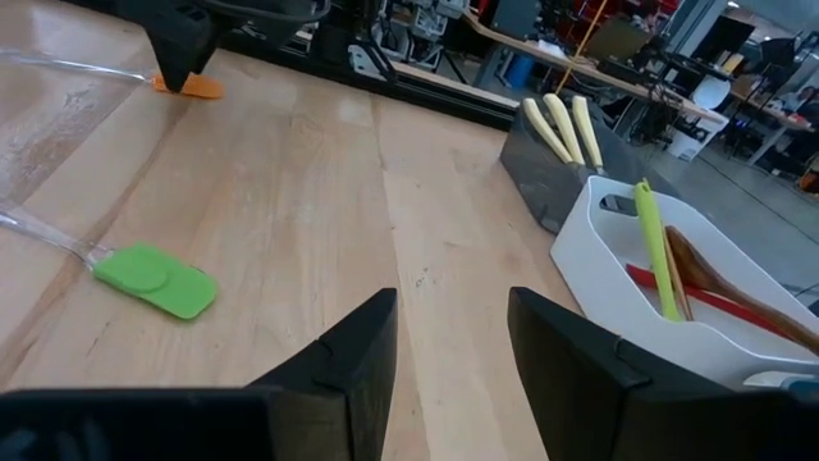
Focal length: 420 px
1. left or right of the gripper, the wooden spoon at (717, 288)?
right
2. In which lateral direction, left or right, does the green spoon at (653, 250) sit relative to the gripper?
right
3. How far forward must the end effector still travel before its fingertips come level with the green spoon at (653, 250) (cm)?
23.4
4. Is the wooden spoon at (717, 288) beyond where the jaws end up after a 11cm advance along their pointing direction? Answer yes or no.
yes
